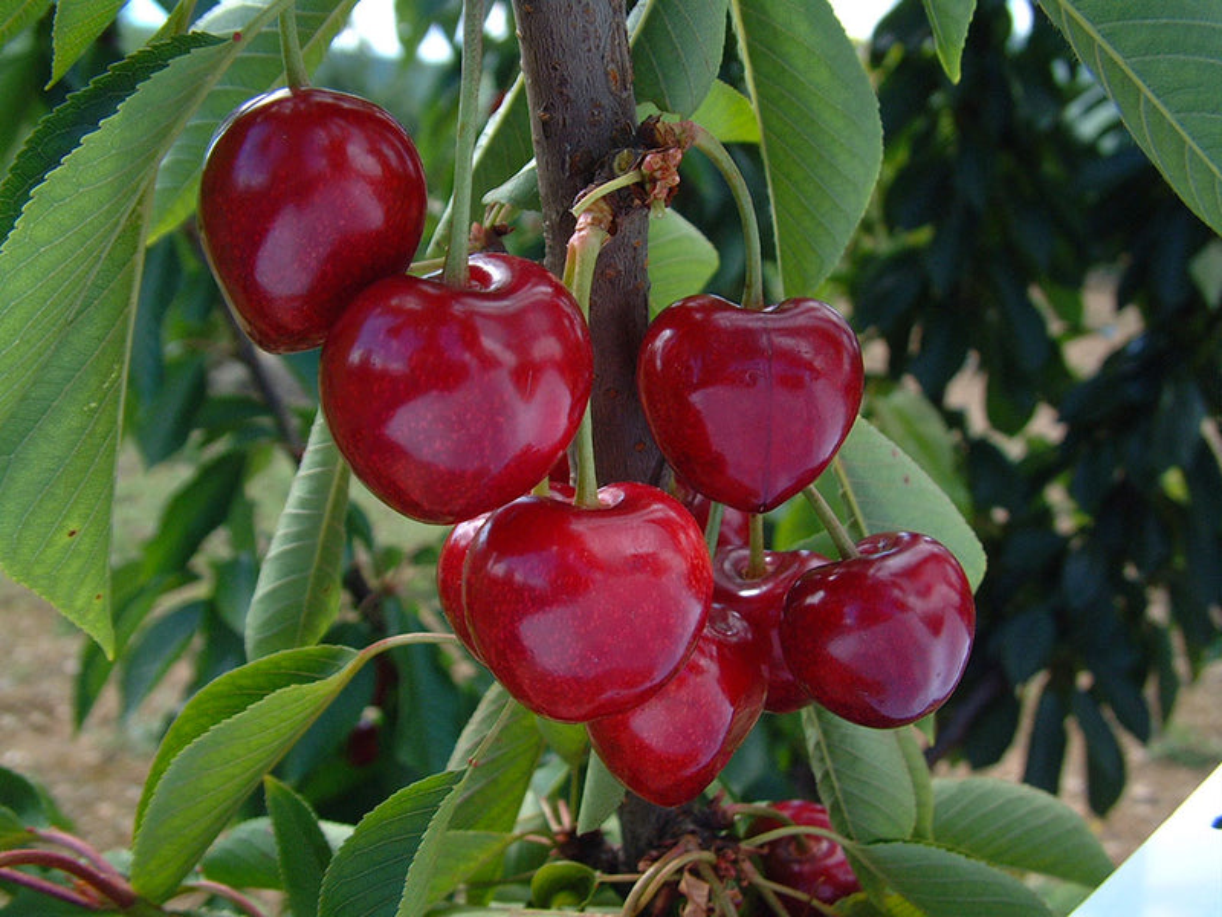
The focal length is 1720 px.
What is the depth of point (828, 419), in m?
0.188
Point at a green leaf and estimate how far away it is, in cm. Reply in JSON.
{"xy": [223, 775], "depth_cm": 21.1}
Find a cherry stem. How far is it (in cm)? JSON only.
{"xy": [579, 289], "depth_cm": 17.8}
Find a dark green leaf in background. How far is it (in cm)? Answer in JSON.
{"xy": [304, 555], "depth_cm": 24.0}
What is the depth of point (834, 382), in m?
0.188
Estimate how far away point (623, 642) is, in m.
0.173
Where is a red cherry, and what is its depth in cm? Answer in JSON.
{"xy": [457, 385], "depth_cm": 16.4}
